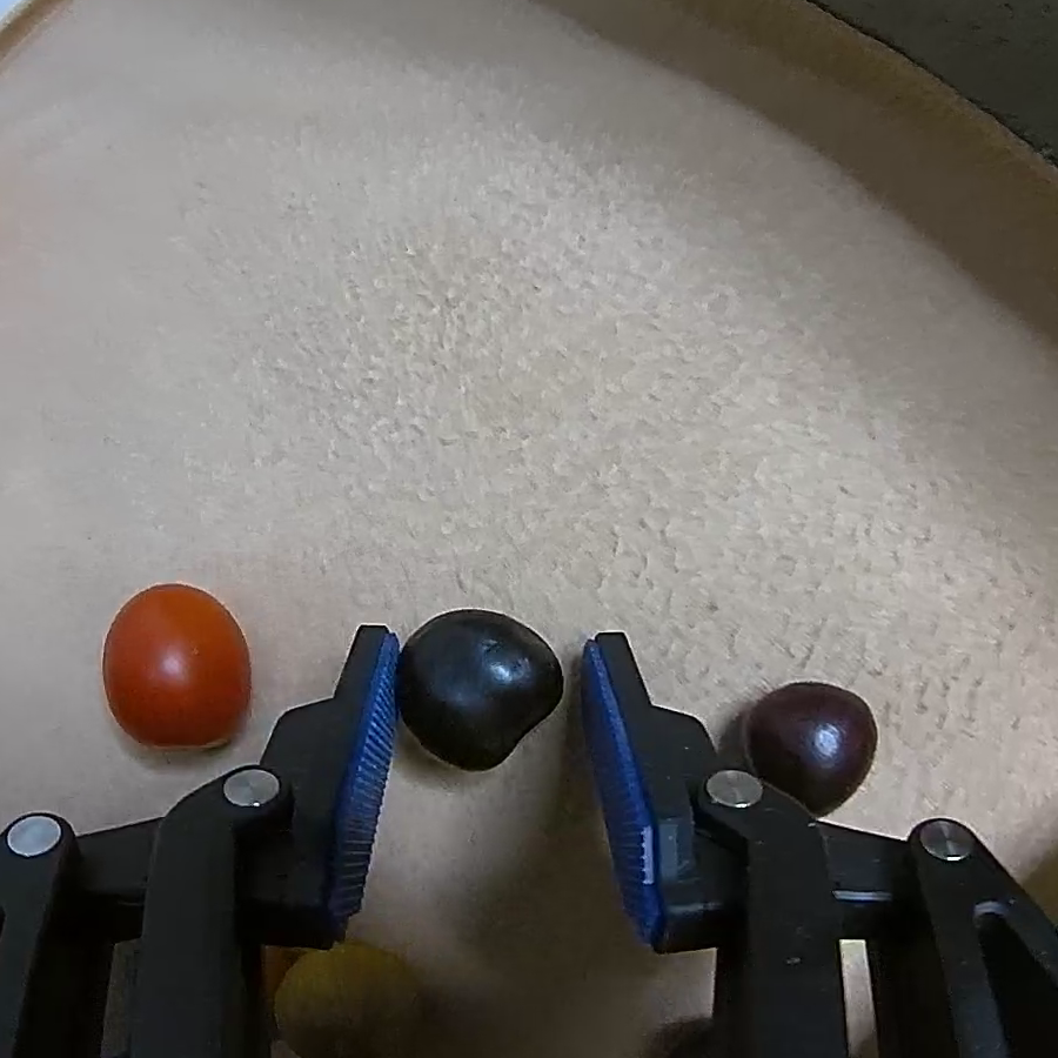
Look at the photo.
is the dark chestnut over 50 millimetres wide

no

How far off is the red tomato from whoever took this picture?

Somewhere near 119 millimetres.

